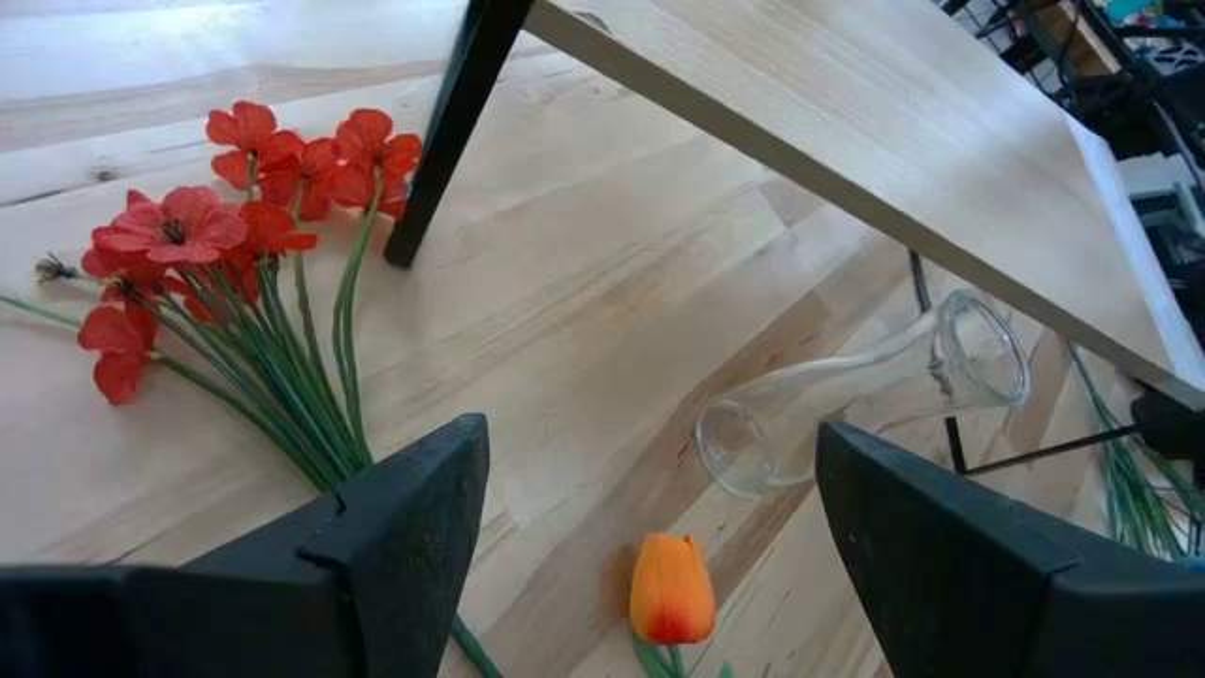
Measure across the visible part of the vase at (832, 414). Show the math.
Real span ≈ 15.4 cm
Endpoints: (708, 469), (1013, 336)
Span in the image = sqrt((1013 - 708)^2 + (469 - 336)^2) = 333 px
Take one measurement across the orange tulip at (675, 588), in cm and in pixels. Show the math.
Real span ≈ 3.3 cm
Endpoints: (631, 588), (710, 588)
Span in the image = 710 - 631 = 79 px
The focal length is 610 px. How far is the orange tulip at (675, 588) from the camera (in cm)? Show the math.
Depth = focal length * real span / span in the image = 610 * 3.3 / 79 = 25.5 cm
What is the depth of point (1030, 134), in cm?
34.2
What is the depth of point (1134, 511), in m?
0.546
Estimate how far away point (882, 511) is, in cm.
8.6
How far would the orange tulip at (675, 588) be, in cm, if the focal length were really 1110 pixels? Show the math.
Depth = focal length * real span / span in the image = 1110 * 3.3 / 79 = 46.4 cm
